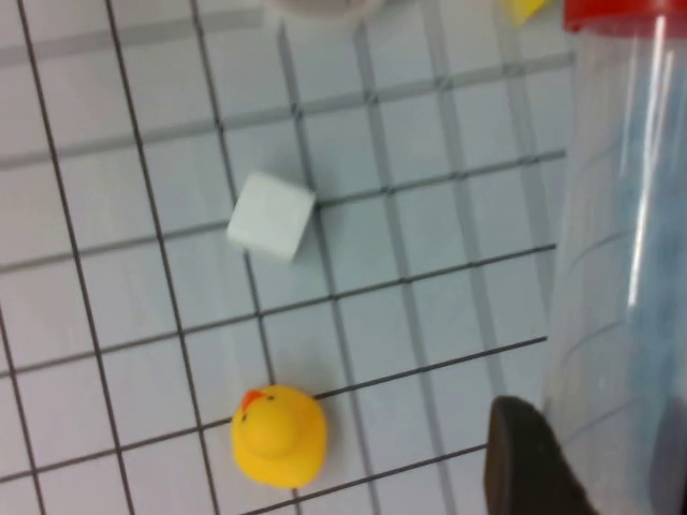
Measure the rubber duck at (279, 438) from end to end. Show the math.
Actual size: about 5.2 cm
Edge pixels: (279, 385), (279, 486)
Apparent size = 486 - 385 = 101 px
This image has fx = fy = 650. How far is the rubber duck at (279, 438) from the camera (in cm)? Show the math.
Distance from the camera = focal length * actual size / apparent size = 650 * 5.2 / 101 = 33.5 cm
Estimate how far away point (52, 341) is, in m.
0.339
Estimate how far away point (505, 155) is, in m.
0.394
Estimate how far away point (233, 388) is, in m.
0.355
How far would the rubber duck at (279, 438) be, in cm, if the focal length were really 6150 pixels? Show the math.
Distance from the camera = focal length * actual size / apparent size = 6150 * 5.2 / 101 = 316.6 cm
